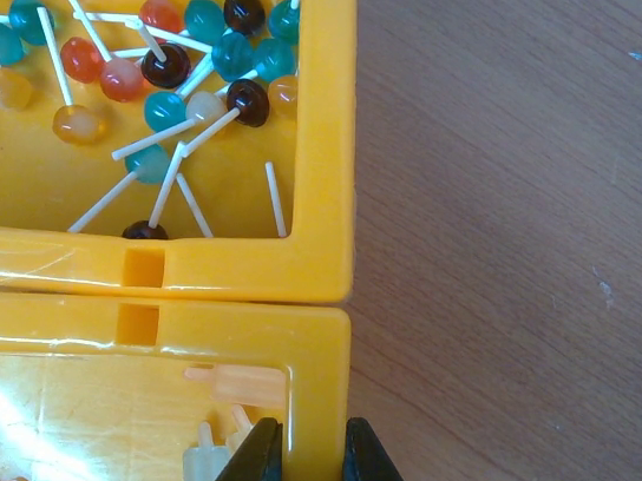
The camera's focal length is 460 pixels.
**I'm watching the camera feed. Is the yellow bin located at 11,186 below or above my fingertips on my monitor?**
above

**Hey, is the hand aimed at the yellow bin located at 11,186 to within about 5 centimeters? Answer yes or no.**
no

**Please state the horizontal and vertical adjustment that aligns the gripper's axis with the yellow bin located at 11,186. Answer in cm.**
10.7 centimeters left, 3.2 centimeters up

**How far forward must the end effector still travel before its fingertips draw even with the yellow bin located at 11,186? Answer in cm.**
~8.6 centimeters

